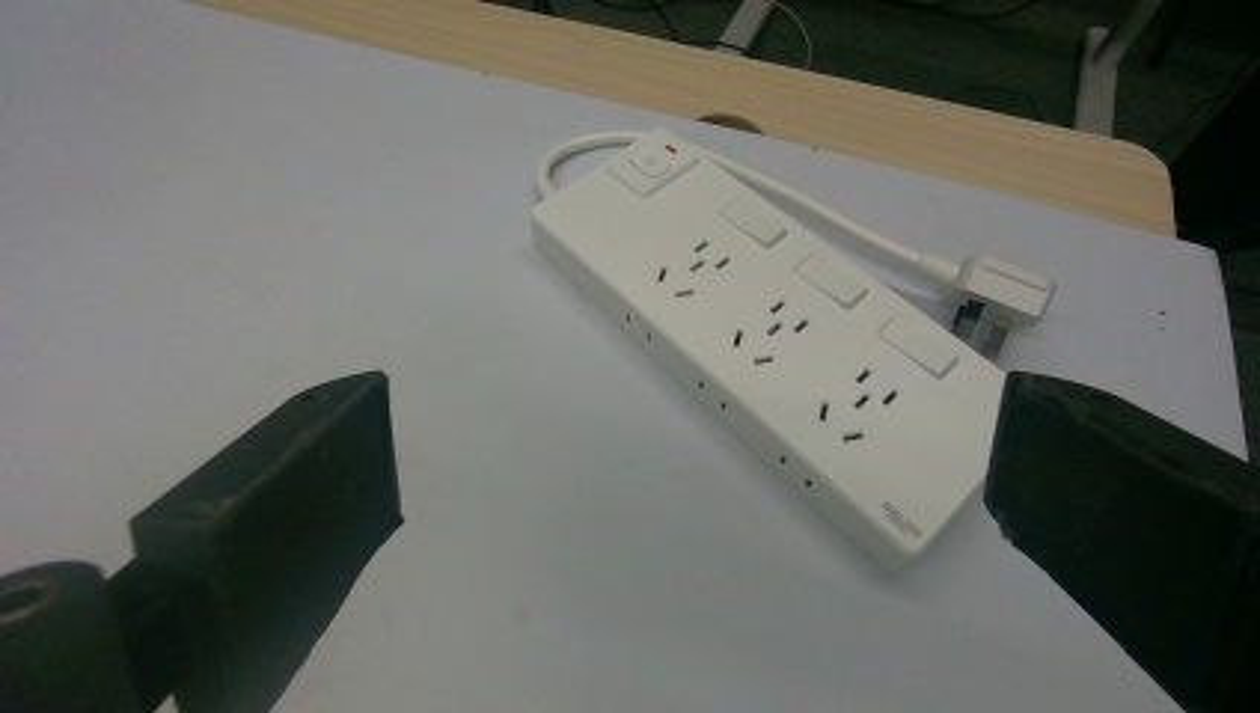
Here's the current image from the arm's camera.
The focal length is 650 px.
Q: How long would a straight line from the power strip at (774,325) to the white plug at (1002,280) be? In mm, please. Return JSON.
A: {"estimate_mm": 94}
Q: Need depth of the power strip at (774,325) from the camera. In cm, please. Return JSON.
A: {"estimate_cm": 26.2}
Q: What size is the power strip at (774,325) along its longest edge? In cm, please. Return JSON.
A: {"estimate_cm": 21.0}
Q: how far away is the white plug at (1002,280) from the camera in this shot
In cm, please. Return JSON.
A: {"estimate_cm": 26.0}
